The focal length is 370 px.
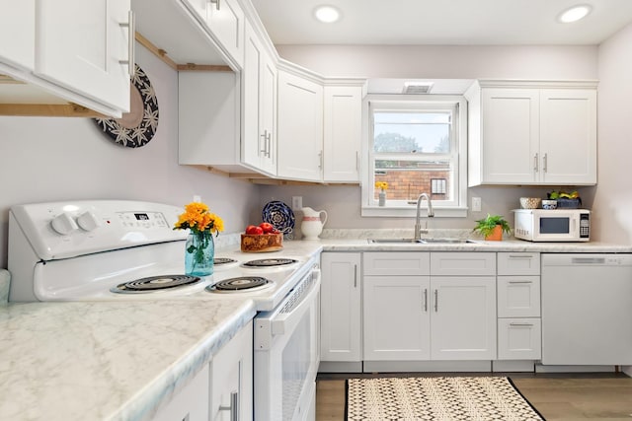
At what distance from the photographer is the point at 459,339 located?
2512 millimetres

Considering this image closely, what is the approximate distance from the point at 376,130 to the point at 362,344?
187 centimetres

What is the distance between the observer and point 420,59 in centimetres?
303

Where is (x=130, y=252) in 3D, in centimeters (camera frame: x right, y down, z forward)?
(-65, 15, 129)

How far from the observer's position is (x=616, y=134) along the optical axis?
106 inches

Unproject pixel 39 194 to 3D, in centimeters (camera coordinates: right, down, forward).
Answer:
(-77, -4, 102)

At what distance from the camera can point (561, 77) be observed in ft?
9.89

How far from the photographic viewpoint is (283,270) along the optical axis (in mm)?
1422

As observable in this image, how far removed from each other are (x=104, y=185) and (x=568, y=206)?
3130mm

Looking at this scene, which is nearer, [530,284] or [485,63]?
[530,284]

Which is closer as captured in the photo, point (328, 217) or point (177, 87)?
point (177, 87)

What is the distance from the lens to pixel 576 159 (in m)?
2.86

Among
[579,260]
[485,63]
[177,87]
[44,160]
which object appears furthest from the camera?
[485,63]

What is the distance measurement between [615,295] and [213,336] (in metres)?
2.89

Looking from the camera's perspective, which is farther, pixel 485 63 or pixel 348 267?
pixel 485 63

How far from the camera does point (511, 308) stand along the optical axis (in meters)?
2.51

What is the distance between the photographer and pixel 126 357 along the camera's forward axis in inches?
22.3

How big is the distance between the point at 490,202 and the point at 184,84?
8.57 feet

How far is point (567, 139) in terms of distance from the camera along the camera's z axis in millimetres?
2869

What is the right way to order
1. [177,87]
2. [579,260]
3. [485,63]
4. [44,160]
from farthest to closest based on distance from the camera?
[485,63] > [579,260] > [177,87] > [44,160]

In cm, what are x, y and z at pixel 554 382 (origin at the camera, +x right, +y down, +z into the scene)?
(160, 115, 245)

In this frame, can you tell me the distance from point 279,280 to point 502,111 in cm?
251

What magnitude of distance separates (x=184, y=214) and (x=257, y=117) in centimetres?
100
